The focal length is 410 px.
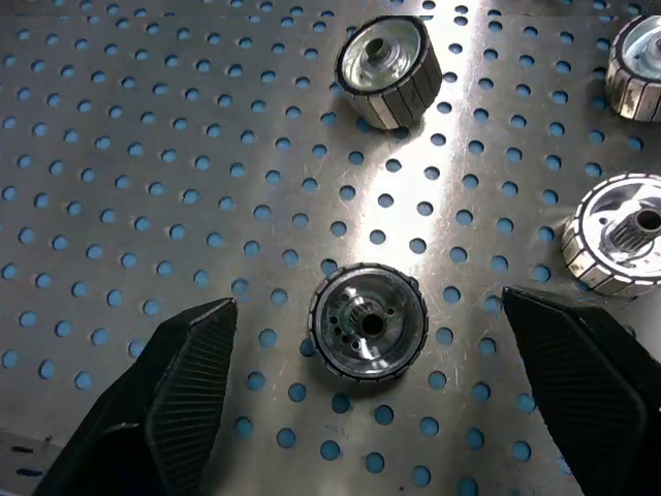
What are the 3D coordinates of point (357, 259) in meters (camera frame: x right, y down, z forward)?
(0.010, 0.003, 0.156)

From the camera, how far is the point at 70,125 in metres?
0.183

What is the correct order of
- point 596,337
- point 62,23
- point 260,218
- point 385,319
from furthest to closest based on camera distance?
point 62,23, point 260,218, point 385,319, point 596,337

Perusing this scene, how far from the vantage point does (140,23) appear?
19.8 cm

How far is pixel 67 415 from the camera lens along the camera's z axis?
0.149m

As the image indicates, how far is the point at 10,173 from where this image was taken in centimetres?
17.7

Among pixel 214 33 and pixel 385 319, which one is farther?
pixel 214 33

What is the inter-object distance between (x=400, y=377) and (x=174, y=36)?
0.607ft

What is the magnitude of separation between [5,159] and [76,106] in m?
0.038

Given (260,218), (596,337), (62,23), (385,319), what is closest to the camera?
(596,337)

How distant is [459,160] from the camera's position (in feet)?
0.539

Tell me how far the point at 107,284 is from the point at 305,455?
0.100m

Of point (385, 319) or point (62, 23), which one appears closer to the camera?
point (385, 319)

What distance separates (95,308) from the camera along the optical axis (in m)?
0.159

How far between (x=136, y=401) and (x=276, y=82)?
6.07 inches

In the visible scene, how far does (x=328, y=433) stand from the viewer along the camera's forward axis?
0.458 feet

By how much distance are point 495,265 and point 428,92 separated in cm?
7.1

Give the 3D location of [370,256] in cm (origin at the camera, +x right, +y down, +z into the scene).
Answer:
(1.4, 0.2, 15.6)

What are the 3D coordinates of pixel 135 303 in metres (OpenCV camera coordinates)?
(-0.077, 0.020, 0.158)

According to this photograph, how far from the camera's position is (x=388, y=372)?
12.6cm

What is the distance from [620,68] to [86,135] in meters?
0.221

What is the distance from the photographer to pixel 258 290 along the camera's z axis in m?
0.156
